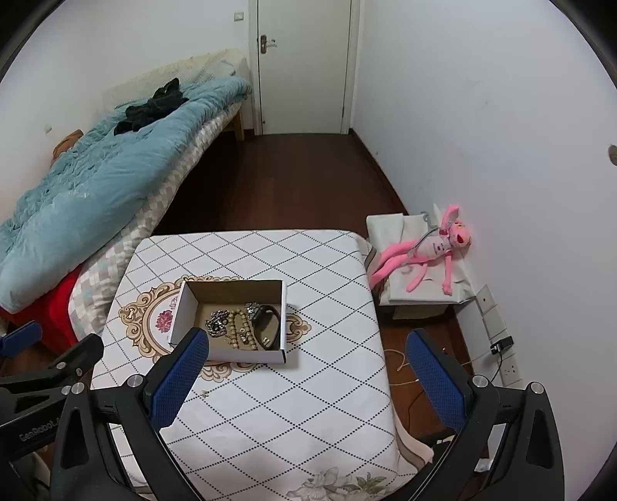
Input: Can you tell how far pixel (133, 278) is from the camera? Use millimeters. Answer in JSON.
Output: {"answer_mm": 445}
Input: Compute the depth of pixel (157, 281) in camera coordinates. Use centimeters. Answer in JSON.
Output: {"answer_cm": 44.6}
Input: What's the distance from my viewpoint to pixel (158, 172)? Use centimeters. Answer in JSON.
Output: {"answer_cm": 61.9}
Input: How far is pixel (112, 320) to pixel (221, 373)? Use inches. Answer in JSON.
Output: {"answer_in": 11.3}
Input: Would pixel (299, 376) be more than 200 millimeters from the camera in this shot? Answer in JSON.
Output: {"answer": true}
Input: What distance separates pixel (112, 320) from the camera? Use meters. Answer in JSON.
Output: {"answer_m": 0.372}
